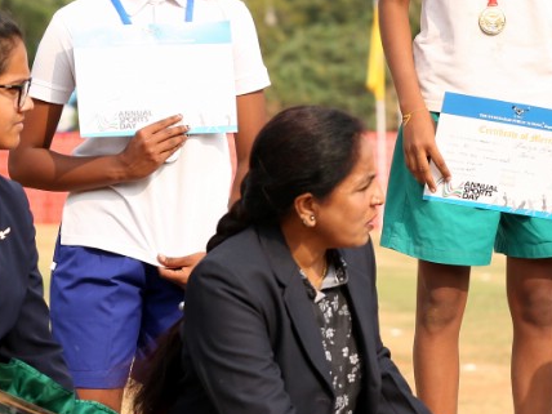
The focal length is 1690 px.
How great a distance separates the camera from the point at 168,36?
15.3 feet

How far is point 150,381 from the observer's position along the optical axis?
144 inches

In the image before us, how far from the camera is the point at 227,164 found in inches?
189

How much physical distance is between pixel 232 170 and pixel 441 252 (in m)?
0.72

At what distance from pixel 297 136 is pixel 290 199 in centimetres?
13

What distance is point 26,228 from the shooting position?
3795 millimetres

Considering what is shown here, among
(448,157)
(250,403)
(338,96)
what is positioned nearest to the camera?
(250,403)

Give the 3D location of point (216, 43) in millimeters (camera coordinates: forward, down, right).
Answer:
(4685, -450, -165)

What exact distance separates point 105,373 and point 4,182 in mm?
970

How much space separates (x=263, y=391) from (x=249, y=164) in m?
0.54

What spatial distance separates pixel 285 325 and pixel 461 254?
1.18 m

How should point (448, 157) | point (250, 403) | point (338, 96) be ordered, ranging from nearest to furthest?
point (250, 403) < point (448, 157) < point (338, 96)

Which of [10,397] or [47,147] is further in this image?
[47,147]

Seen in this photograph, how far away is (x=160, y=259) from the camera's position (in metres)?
4.64

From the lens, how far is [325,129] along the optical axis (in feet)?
11.3

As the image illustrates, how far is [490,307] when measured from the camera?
1704cm

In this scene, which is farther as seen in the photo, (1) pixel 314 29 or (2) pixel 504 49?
(1) pixel 314 29

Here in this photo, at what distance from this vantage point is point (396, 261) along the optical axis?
24196 mm

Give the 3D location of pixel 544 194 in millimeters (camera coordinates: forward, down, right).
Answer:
(4486, -32, 715)

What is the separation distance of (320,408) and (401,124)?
1.24 metres

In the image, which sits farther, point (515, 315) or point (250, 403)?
point (515, 315)

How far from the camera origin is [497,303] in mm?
17483

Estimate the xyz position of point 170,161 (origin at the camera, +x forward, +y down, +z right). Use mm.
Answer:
(4695, -124, -286)
